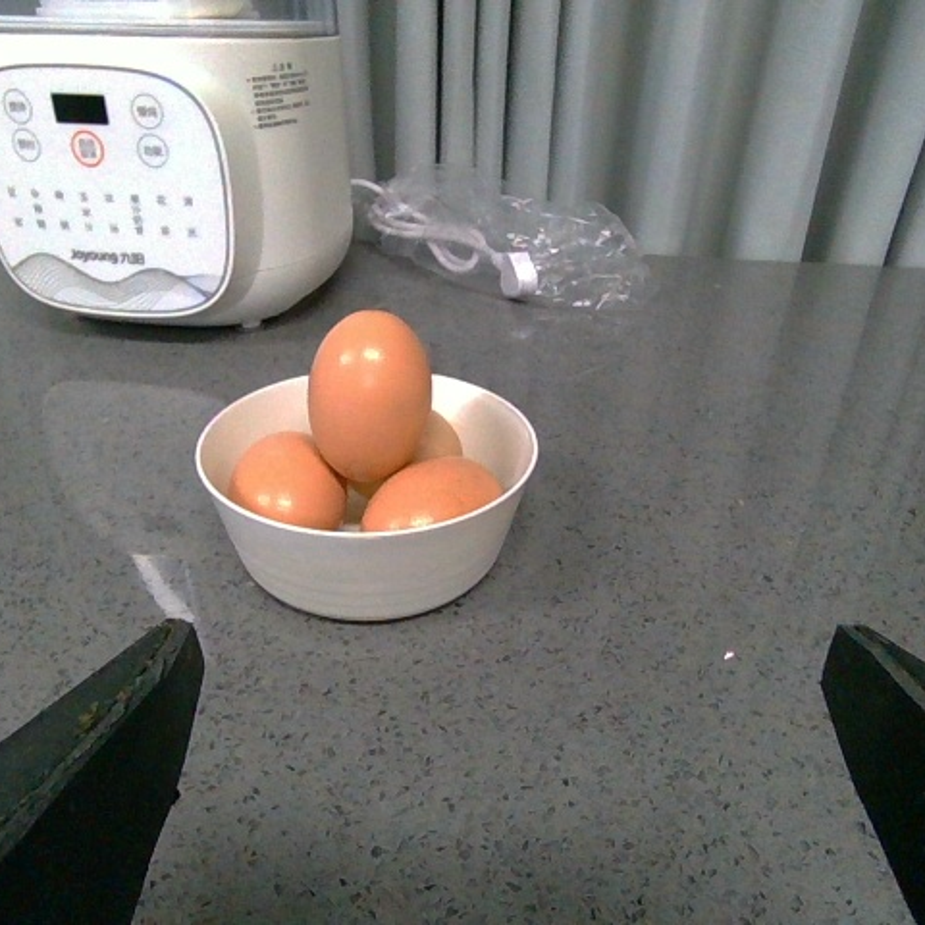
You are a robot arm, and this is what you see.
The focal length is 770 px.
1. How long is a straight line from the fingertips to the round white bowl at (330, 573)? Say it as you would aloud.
fourteen centimetres
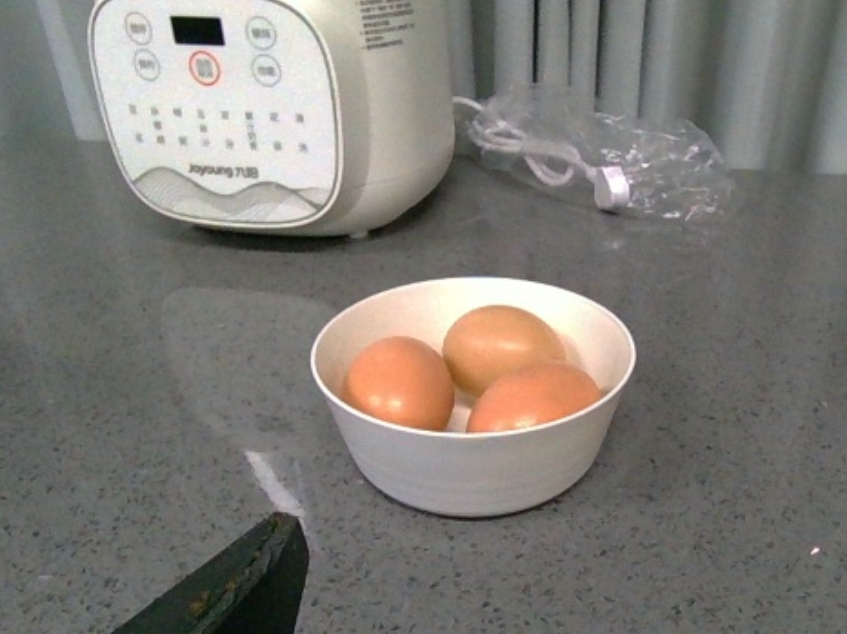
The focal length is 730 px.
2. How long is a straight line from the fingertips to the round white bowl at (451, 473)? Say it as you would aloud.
fourteen centimetres
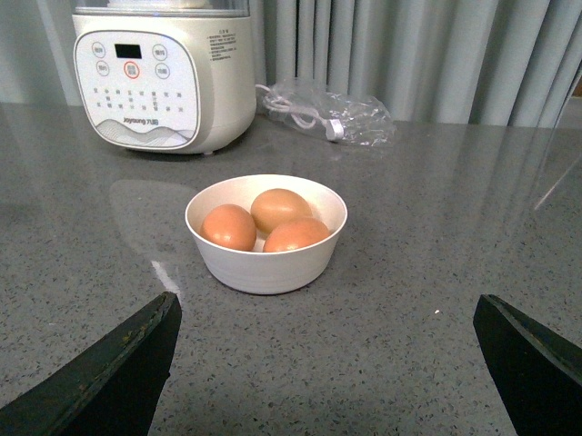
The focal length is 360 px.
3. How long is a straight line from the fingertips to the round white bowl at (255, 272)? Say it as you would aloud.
fourteen centimetres
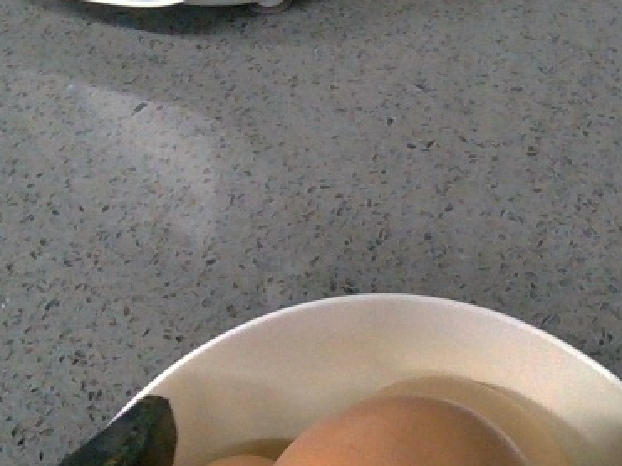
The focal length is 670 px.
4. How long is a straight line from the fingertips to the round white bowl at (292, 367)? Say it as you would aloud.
four centimetres
